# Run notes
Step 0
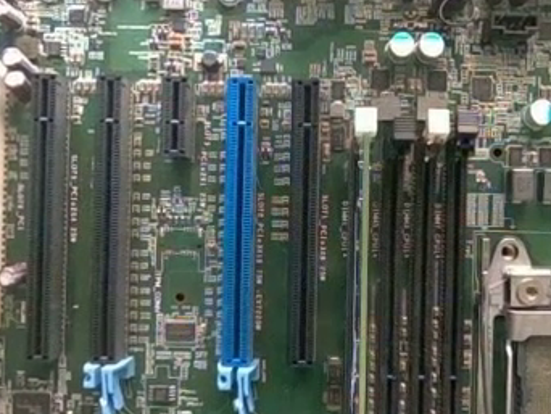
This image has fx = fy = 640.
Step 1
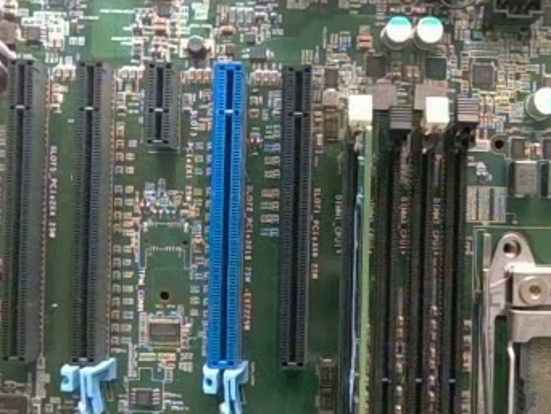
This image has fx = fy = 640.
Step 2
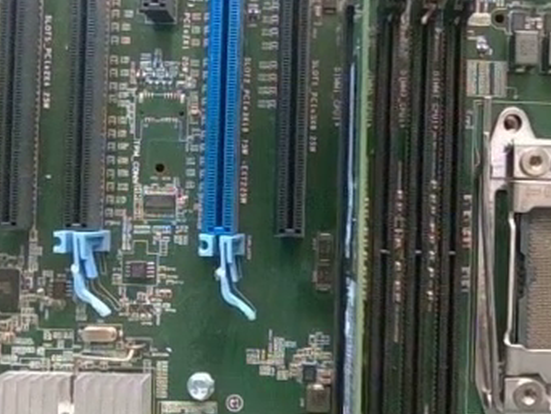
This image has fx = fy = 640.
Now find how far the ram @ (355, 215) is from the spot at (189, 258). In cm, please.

5.3cm.

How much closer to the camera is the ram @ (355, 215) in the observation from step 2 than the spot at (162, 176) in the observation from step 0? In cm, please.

2.8cm.

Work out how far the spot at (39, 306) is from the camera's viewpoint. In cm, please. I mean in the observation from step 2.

19.9cm.

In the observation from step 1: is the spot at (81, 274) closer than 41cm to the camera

Yes.

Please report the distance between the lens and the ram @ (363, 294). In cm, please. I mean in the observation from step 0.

20.3cm.

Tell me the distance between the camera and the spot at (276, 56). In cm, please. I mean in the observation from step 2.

19.8cm.

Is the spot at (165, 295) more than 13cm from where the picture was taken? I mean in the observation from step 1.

Yes.

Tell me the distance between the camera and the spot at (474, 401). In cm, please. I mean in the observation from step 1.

19.2cm.

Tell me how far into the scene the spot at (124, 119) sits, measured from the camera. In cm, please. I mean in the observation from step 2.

20.0cm.

